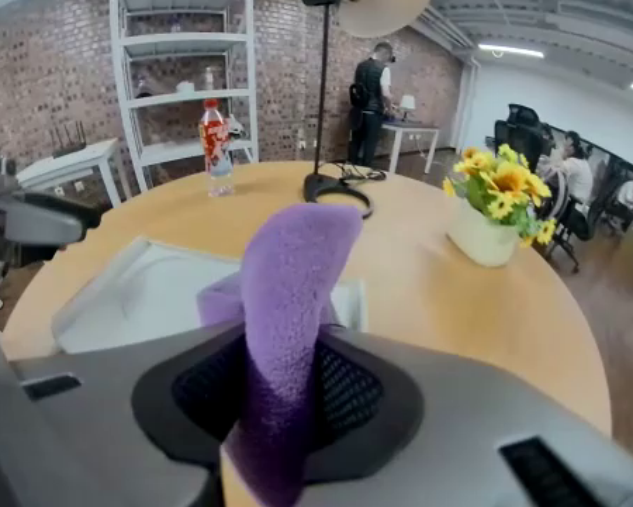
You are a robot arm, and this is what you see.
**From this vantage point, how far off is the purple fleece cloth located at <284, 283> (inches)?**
The purple fleece cloth located at <284, 283> sits about 3.4 inches away.

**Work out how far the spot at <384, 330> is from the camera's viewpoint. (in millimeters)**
Roughly 247 millimeters from the viewpoint.

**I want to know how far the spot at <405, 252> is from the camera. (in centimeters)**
Somewhere near 35.6 centimeters.

